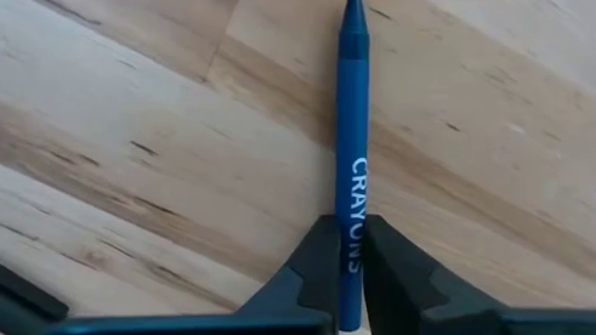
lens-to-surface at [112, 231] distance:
10.4 cm.
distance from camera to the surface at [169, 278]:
10.7 cm.
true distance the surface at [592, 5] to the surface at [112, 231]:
12.8 cm.
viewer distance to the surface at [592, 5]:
8.5 cm.
